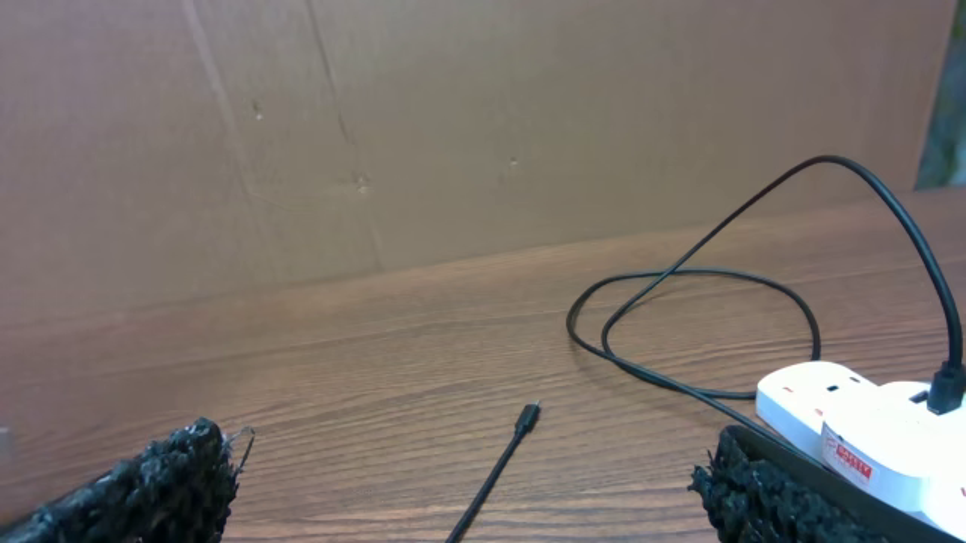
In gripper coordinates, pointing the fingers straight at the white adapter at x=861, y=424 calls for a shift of 19 centimeters right and 10 centimeters down.
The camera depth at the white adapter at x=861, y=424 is 24 centimeters.
